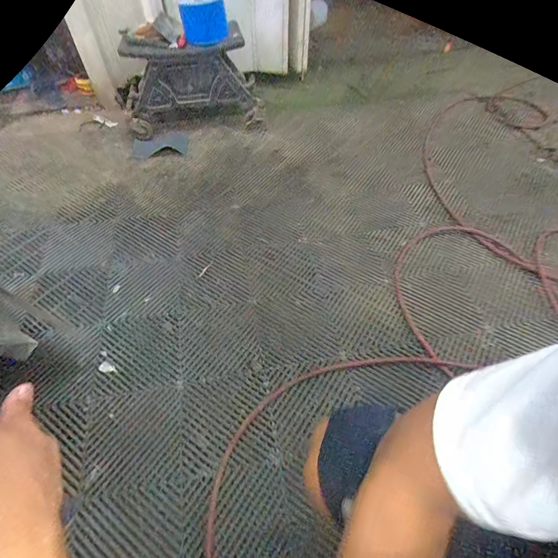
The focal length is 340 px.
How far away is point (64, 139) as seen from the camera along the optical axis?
57.52 inches

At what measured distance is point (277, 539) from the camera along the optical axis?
65.0 centimetres

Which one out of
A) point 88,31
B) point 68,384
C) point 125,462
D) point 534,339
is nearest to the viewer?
point 125,462

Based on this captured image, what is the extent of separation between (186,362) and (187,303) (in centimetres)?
18.3

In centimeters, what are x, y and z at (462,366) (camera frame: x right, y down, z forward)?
(45.6, 21.6, 85.2)

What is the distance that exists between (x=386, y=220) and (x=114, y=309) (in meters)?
0.971

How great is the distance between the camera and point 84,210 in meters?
1.224

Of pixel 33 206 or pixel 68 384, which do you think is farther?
pixel 33 206

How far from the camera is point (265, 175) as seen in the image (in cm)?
117.3

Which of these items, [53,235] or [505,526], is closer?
[505,526]

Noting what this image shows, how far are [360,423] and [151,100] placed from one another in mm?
1451

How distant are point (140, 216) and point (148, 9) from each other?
0.863m

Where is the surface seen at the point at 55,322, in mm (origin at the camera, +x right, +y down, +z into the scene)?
(-601, 117, 926)

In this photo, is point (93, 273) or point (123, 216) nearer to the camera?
point (93, 273)

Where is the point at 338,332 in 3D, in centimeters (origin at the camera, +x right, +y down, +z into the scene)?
(17.2, 15.5, 98.6)

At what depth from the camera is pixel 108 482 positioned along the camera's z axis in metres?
0.711

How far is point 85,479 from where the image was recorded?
711 mm

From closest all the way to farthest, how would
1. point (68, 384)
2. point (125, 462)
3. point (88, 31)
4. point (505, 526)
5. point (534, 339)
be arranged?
point (505, 526) → point (125, 462) → point (68, 384) → point (534, 339) → point (88, 31)

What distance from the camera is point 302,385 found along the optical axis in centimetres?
83.7

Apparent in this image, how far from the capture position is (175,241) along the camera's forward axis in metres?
1.140

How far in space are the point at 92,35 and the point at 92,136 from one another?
1.285 ft

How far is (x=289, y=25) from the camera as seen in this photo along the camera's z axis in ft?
4.971

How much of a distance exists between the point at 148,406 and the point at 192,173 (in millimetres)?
891
